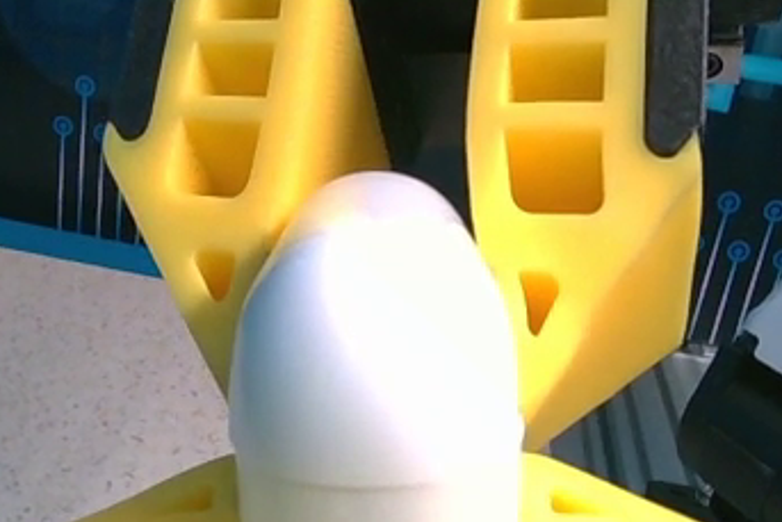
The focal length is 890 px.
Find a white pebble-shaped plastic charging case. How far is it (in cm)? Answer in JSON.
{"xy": [377, 418], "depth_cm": 5.6}
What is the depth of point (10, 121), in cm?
77.2
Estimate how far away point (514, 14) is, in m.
0.106
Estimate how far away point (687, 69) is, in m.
0.096
